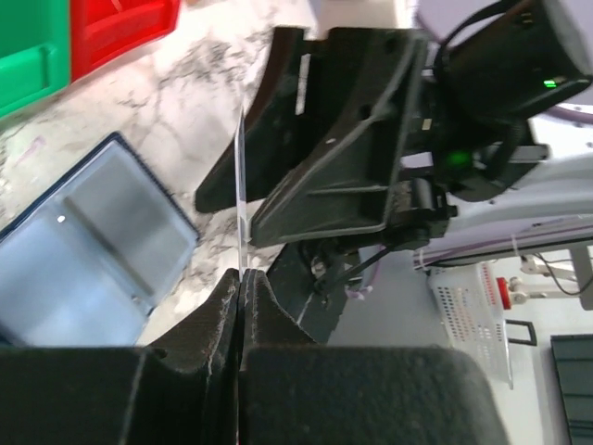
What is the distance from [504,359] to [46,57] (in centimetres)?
99.8

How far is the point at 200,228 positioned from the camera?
329mm

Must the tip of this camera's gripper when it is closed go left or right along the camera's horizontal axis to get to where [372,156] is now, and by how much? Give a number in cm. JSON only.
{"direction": "right", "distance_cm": 5.8}

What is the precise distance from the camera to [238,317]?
0.098 metres

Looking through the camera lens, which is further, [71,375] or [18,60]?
[18,60]

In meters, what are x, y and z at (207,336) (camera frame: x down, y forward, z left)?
(0.024, 0.082, 0.019)

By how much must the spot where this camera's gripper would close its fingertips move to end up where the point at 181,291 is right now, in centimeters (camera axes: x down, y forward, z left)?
(3.2, 15.1, 6.9)

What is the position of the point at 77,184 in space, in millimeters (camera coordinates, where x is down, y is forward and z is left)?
(-23, 233, 133)

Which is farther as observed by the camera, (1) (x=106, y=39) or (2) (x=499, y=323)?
(2) (x=499, y=323)

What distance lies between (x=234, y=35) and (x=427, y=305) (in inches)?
26.01

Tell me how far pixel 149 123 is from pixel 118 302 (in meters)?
0.143

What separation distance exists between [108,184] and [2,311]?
0.327 feet

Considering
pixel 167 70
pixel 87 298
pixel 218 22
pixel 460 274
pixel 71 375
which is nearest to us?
pixel 71 375

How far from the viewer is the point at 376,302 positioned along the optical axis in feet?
2.043

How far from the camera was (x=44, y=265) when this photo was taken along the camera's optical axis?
20.4cm

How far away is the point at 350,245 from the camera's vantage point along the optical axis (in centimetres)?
50.7

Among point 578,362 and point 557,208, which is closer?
point 557,208

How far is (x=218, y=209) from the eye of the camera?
0.743 feet

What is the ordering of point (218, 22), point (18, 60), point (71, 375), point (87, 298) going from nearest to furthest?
point (71, 375) → point (18, 60) → point (87, 298) → point (218, 22)

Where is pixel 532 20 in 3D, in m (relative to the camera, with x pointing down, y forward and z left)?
(-0.102, 0.212, -0.119)

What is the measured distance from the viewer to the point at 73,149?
0.802 feet

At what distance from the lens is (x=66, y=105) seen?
0.246 meters

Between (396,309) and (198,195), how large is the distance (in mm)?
549

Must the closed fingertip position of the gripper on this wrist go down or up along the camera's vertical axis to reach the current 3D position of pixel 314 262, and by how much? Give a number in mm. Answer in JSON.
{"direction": "down", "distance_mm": 26}

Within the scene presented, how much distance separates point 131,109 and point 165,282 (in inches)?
5.15

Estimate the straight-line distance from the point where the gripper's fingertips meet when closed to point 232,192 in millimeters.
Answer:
90

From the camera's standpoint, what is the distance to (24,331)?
0.187 metres
